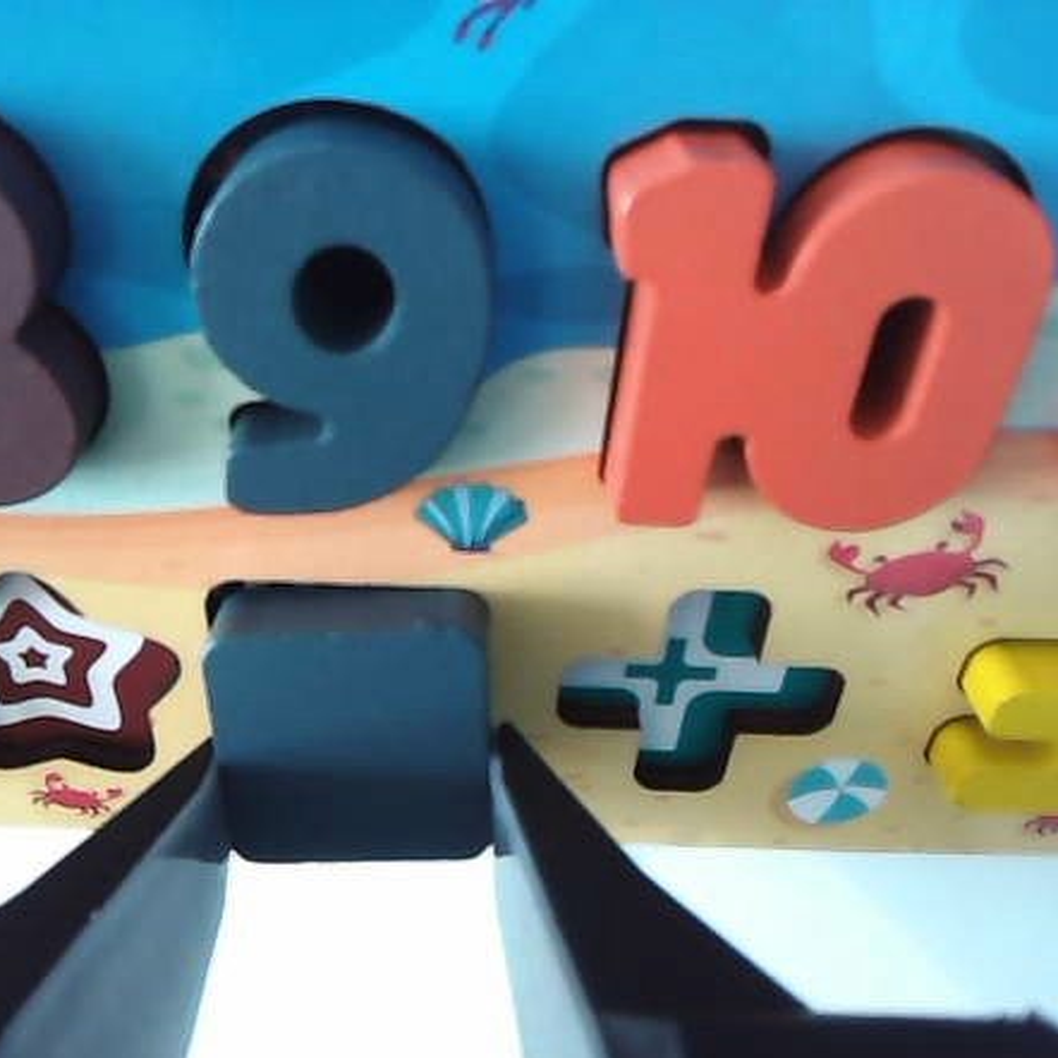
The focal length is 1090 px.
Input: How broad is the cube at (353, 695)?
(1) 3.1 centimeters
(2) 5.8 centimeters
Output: 1
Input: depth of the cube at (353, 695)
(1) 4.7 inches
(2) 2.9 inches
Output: 1
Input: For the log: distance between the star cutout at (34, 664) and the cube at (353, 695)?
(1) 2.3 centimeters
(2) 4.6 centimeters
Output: 2
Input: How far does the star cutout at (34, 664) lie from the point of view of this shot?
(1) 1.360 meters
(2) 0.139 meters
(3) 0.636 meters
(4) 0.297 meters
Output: 2
